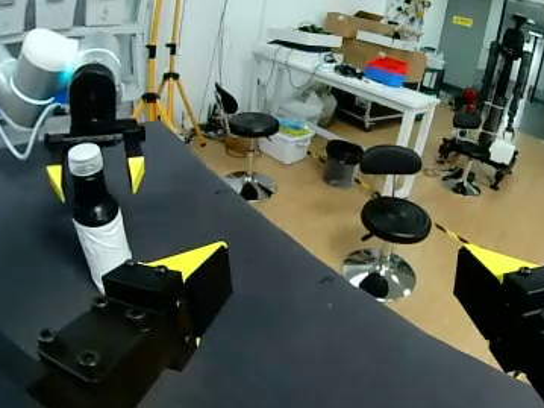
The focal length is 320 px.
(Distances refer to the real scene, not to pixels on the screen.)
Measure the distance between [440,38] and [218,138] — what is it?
4601 mm

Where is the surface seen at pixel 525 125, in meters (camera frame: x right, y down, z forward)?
(3.934, -1.093, 3.745)

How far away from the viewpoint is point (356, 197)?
215.1 cm

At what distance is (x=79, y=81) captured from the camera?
0.321m

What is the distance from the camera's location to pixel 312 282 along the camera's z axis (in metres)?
0.445

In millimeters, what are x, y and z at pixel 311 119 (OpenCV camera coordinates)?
(365, -801, 2929)

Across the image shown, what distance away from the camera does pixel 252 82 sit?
286.2cm

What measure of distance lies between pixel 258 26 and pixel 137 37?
1290mm

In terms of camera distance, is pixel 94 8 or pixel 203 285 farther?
pixel 94 8

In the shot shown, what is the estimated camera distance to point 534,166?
2.873 meters

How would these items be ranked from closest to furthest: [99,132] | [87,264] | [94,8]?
[99,132], [87,264], [94,8]

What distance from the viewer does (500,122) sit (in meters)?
2.491

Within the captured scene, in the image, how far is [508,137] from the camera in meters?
2.600

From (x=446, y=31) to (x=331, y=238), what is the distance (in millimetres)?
5004

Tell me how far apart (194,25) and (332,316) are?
8.229ft

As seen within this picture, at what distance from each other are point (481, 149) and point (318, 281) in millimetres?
2642

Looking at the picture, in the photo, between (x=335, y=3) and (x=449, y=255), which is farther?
(x=335, y=3)

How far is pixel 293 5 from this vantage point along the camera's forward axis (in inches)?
105.26

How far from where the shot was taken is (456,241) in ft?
5.844

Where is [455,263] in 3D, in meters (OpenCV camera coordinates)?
(1.024, 0.386, 1.611)

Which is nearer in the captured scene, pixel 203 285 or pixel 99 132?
pixel 203 285

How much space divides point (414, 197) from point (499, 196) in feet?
2.949

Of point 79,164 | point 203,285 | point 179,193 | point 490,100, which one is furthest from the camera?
point 490,100
